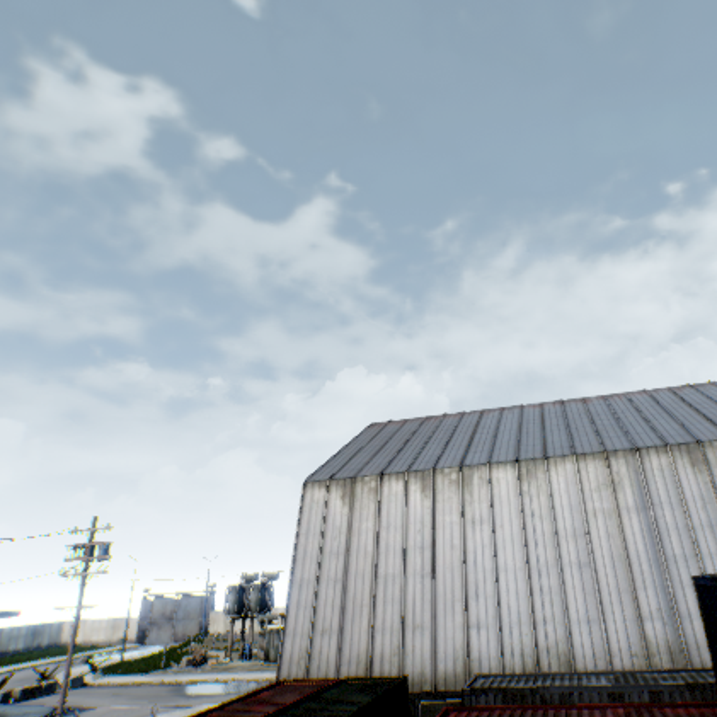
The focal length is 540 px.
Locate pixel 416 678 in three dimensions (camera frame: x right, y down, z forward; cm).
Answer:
(262, 1355, 2360)

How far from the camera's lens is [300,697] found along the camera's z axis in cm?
1902

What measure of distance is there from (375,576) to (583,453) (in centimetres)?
1163

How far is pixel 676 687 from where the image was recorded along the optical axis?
15.9 meters

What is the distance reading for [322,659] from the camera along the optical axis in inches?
1004

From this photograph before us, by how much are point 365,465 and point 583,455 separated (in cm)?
1209

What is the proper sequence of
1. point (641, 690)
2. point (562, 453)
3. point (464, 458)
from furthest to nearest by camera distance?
point (464, 458), point (562, 453), point (641, 690)

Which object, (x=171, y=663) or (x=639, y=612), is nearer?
(x=639, y=612)

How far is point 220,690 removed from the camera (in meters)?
41.3

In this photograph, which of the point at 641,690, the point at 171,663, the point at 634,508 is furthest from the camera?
the point at 171,663

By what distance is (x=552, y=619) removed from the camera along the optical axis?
22.7 meters

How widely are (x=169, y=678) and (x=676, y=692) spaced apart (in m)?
42.7

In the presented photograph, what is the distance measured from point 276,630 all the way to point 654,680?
131ft

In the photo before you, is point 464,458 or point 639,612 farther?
point 464,458

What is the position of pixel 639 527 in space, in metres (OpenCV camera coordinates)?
(12.61, 7.60, 23.21)

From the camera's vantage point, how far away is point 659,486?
23739 mm

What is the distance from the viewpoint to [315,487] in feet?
99.6

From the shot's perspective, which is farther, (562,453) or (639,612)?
(562,453)

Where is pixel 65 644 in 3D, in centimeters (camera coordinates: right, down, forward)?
(-4004, 4003, 8502)

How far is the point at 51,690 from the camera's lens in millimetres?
46517

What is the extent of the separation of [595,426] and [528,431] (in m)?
3.84

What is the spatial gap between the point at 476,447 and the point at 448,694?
12.2 meters

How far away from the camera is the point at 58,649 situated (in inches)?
3140
